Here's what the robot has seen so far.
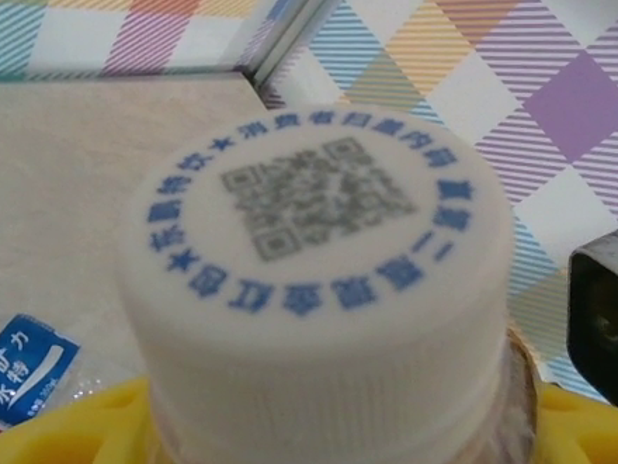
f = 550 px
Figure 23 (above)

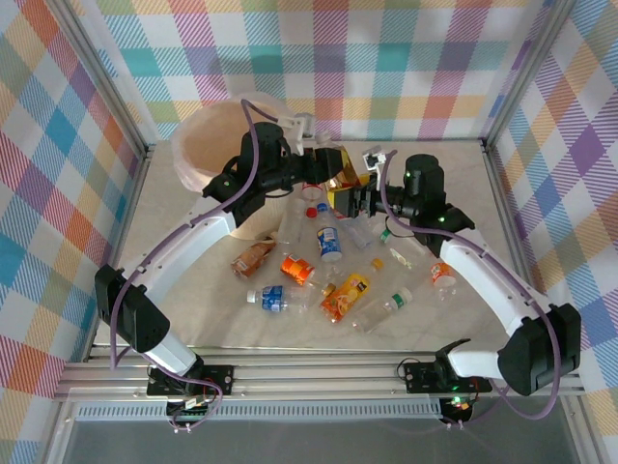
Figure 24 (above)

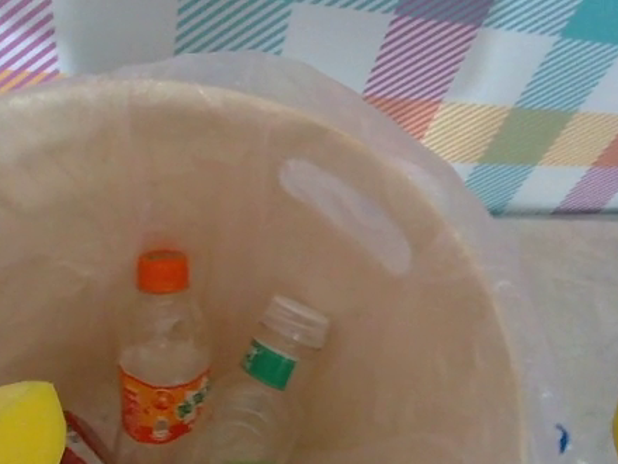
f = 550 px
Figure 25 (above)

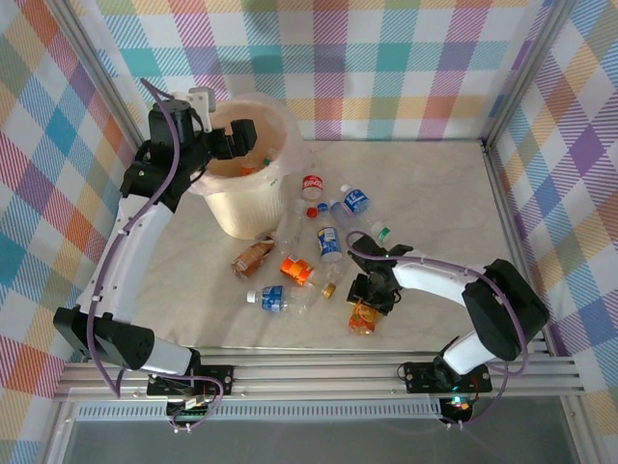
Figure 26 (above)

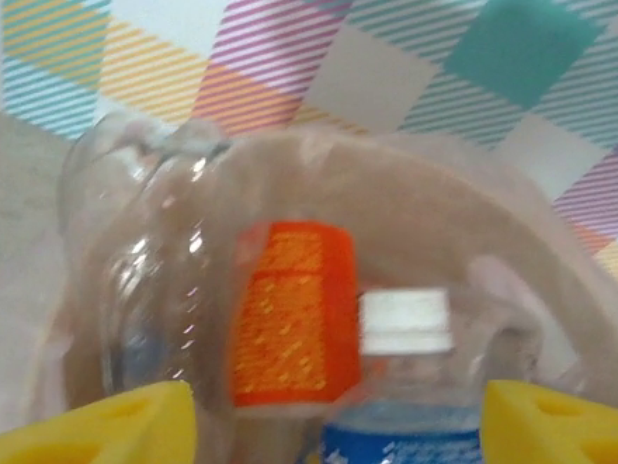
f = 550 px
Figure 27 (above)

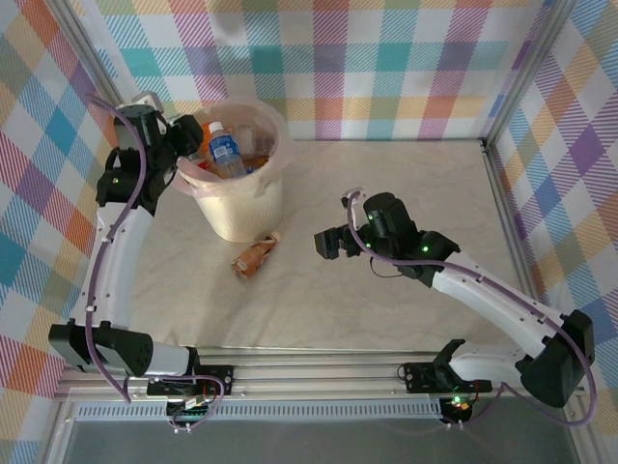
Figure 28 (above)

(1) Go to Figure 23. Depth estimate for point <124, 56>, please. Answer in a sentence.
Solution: Looking through the camera, point <124, 56> is about 63.3 cm away.
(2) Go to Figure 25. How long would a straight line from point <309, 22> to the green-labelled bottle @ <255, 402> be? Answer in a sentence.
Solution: The Euclidean distance from point <309, 22> to the green-labelled bottle @ <255, 402> measures 29.6 cm.
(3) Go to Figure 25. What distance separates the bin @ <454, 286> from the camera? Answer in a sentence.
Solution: The bin @ <454, 286> sits 24.6 cm from the camera.
